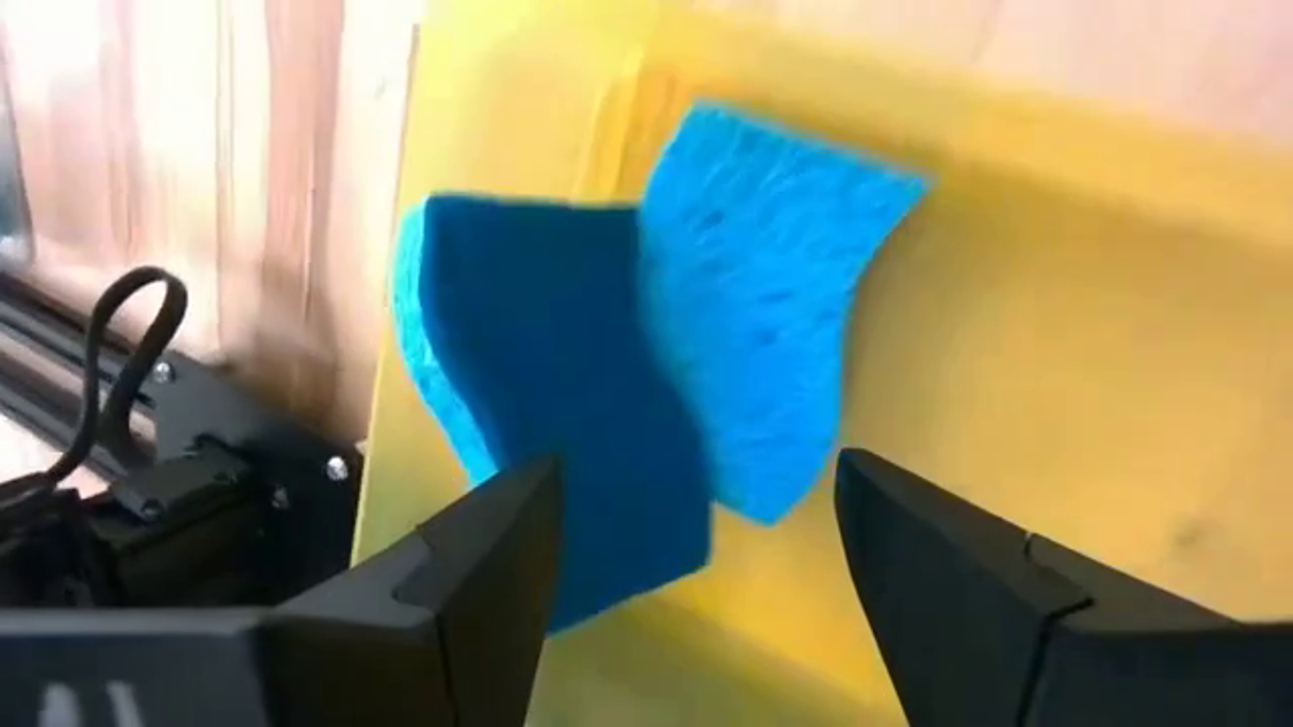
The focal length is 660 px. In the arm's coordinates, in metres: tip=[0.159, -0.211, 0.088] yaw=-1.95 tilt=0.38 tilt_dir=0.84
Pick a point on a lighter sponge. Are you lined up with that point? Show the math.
Lighter sponge: pixel (778, 303)
Spot straight below the gripper: (774, 399)
Offset right in the picture ≈ 0.001 m
Offset up in the picture ≈ 0.024 m
Picture right, in the arm's axes = (cos(yaw), sin(yaw)) = (cos(-1.95), sin(-1.95)) = (-0.370, -0.929)
Picture up, in the arm's axes = (-sin(yaw), cos(yaw)) = (0.929, -0.370)
Move = offset right × picture right + offset up × picture up = 0.001 × (-0.370, -0.929) + 0.024 × (0.929, -0.370) = (0.022, -0.010) m
Goal = tip + move = (0.159, -0.211) + (0.022, -0.010) = (0.181, -0.221) m
Distance to move = √(0.022² + (-0.010)²) = 0.024 m
Lined up (within 0.02 m)? 0.024 ≥ 0.02, so no
